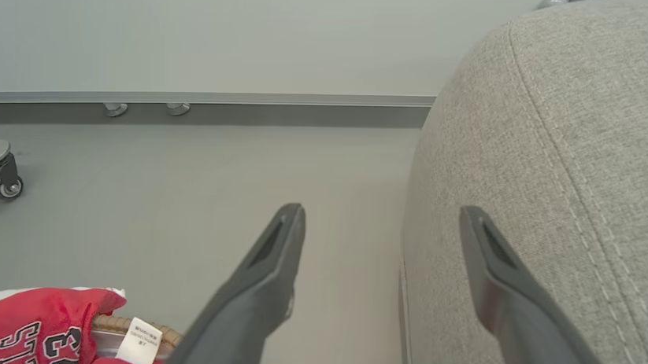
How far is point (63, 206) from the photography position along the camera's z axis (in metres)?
0.584

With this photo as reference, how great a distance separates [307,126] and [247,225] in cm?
21.3

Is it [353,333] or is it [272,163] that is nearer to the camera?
[353,333]

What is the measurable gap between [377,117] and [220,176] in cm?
28.0

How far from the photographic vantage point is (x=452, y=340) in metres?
0.177

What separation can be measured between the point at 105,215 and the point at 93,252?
0.060m

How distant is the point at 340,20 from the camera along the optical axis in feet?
1.686

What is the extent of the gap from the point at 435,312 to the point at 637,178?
0.120m

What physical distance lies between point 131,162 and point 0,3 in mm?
258

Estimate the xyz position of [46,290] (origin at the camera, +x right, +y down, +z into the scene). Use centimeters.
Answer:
(-21.4, 8.5, 31.7)

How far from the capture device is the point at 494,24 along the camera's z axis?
499mm

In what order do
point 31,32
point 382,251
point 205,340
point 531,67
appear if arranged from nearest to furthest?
point 205,340 → point 531,67 → point 382,251 → point 31,32

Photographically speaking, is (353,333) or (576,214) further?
(353,333)

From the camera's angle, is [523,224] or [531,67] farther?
[531,67]

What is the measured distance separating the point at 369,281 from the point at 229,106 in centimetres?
41.9

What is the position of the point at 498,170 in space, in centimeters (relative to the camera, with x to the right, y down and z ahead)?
(8.3, -0.5, 17.7)

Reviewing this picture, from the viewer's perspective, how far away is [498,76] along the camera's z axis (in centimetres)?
21.1

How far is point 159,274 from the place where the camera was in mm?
501

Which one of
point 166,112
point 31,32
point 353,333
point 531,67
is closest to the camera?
point 531,67

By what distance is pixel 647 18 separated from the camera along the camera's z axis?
18.7 cm

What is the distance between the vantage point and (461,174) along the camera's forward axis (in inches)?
8.03

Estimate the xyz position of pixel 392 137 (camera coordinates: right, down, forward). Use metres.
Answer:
(0.115, -0.075, 0.638)

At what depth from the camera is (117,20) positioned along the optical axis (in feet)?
1.757
